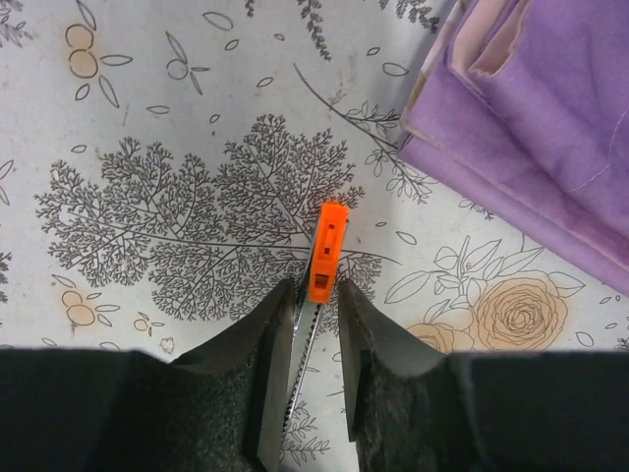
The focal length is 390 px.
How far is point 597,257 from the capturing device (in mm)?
138

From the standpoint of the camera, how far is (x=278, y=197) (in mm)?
141

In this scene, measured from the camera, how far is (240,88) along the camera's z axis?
13.0 centimetres

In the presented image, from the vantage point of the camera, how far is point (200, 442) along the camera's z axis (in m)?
0.052

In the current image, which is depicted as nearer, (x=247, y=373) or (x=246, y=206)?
(x=247, y=373)

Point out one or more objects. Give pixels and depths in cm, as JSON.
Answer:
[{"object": "folded purple cloth", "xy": [531, 118], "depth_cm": 10.4}]

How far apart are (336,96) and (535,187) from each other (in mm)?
73

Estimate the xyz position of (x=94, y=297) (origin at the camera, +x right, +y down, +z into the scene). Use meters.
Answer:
(-0.090, 0.023, 0.154)

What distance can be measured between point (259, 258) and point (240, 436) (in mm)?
90

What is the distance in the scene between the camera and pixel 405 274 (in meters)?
0.150

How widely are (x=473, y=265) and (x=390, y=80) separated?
0.076 m

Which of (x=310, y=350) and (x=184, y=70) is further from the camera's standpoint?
(x=310, y=350)

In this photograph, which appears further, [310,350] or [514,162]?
[310,350]

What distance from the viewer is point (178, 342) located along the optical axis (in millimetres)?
160

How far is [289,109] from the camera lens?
13.2cm

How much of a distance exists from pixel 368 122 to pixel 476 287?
7.7 centimetres

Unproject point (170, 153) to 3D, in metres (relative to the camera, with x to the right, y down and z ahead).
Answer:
(-0.052, -0.031, 0.136)

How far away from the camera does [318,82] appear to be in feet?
0.423
